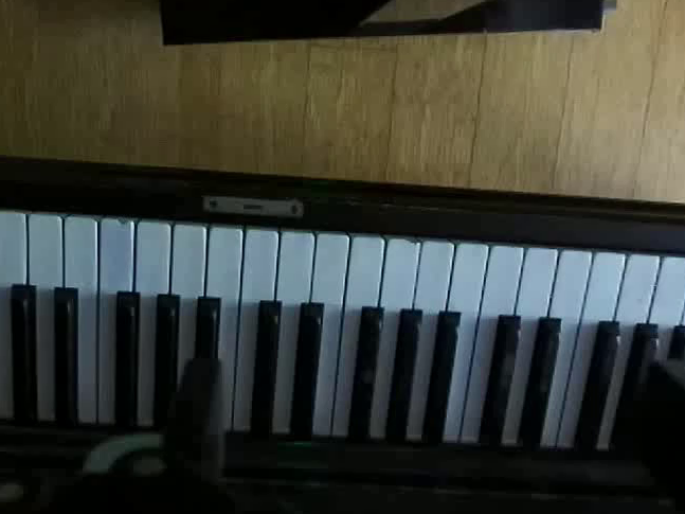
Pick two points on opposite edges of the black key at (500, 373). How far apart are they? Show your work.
True size ≈ 9.6 cm
Opposite edges: (488, 444), (511, 316)
Size in pixels = √((511 − 488)² + (444 − 316)²) = 130 px
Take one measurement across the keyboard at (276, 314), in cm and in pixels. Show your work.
True size ≈ 18.4 cm
Opposite edges: (269, 439), (285, 180)
Size in pixels = √((285 − 269)² + (439 − 180)²) = 259 px
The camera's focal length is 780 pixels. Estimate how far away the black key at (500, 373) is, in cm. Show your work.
Depth = focal length × true size / size in pixels = 780 × 9.6 / 130 = 57.6 cm
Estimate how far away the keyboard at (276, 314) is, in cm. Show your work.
Depth = focal length × true size / size in pixels = 780 × 18.4 / 259 = 55.4 cm
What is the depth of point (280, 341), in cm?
54.0
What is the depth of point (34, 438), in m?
0.549
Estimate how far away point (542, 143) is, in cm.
128.6
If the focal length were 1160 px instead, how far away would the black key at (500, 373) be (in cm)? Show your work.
Depth = focal length × true size / size in pixels = 1160 × 9.6 / 130 = 85.7 cm
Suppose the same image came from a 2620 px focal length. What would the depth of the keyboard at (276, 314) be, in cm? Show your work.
Depth = focal length × true size / size in pixels = 2620 × 18.4 / 259 = 186.1 cm
